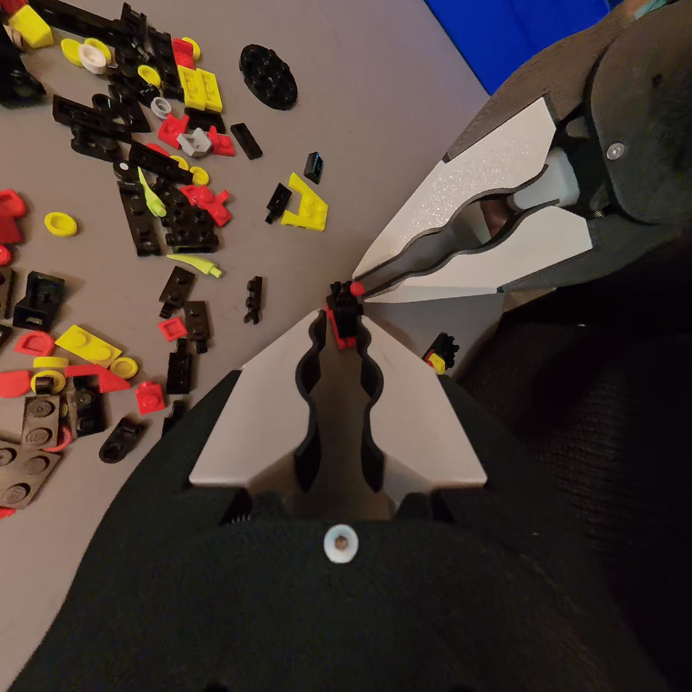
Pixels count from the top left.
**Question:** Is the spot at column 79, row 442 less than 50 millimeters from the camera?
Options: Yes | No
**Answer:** No

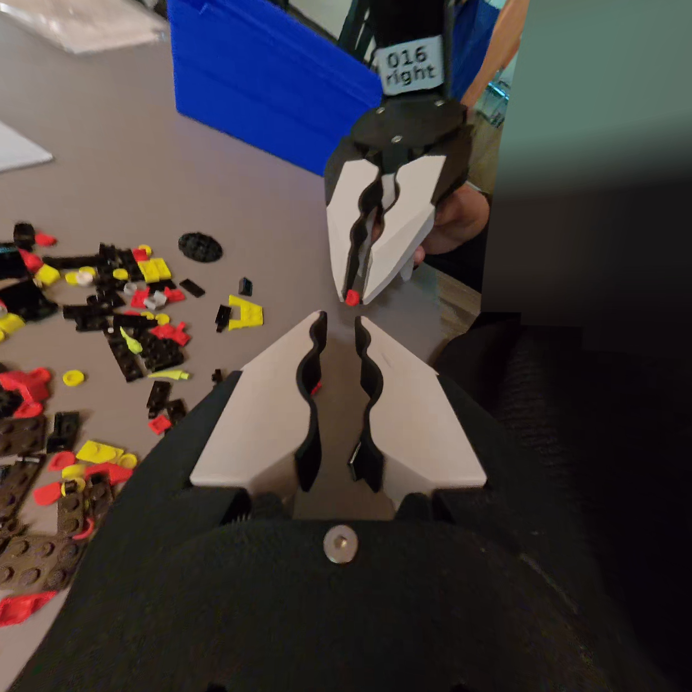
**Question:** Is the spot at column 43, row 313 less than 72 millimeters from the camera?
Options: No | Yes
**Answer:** No

